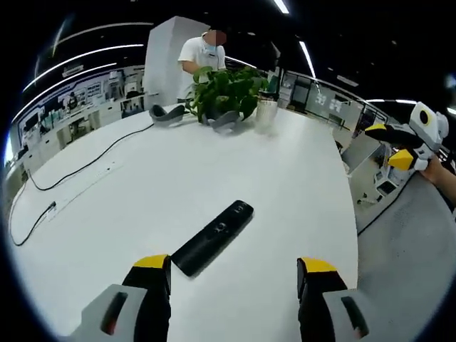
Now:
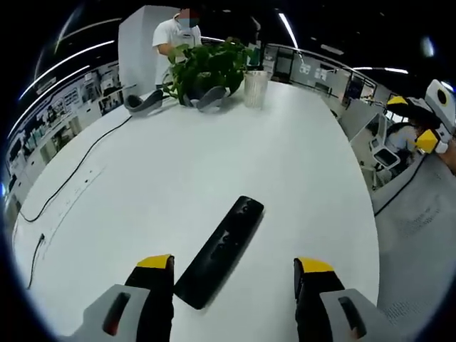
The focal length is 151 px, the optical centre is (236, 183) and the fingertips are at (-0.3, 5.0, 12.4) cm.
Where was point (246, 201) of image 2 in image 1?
[241, 204]
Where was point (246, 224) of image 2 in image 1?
[238, 220]
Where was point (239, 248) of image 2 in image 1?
[229, 236]
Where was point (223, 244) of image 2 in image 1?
[217, 230]
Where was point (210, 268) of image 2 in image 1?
[204, 245]
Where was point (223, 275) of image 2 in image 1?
[213, 253]
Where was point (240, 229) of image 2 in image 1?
[232, 222]
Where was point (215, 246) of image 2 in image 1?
[211, 230]
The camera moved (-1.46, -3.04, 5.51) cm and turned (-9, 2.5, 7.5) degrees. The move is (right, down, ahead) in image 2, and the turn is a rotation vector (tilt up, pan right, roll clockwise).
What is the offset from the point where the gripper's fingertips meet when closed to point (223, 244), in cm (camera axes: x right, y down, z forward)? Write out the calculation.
Same point in image 1: (217, 230)
Lens distortion: small
Without the rotation = (217, 230) rotated by (9, -2.5, -7.5) degrees = (216, 208)
Shift in y = 208 − 244 = -36 px
Pixels from centre = 208 − 183 = 25 px
Depth = (focal length × move down − pixels from centre × move ahead) ÷ shift = (151 × (-3.04) − 25 × 5.51) ÷ (-36) = (-459.04 − 137.75) ÷ (-36) = -596.79 ÷ (-36) = 16.6 cm
Right of the camera ≈ -1.5 cm
Down from the camera ≈ 7.1 cm
Offset = (right, down, depth) − fingertips = (-1.5, 7.1, 16.6) − (-0.3, 5.0, 12.4) = (-1.2, 2.1, 4.2) cm
Is that point where the fingertips would close? no
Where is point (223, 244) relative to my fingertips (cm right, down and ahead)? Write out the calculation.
Same point in image 1: (217, 230)
Lens distortion: small
Without the rotation = (217, 230) rotated by (9, -2.5, -7.5) degrees = (216, 208)
Shift in y = 208 − 244 = -36 px
Pixels from centre = 208 − 183 = 25 px
Depth = (focal length × move down − pixels from centre × move ahead) ÷ shift = (151 × (-3.04) − 25 × 5.51) ÷ (-36) = (-459.04 − 137.75) ÷ (-36) = -596.79 ÷ (-36) = 16.6 cm
Right of the camera ≈ -1.5 cm
Down from the camera ≈ 7.0 cm
Offset = (right, down, depth) − fingertips = (-1.5, 7.0, 16.6) − (-0.3, 5.0, 12.4) = (-1.2, 2.0, 4.2) cm
Is that point where the fingertips would close? no
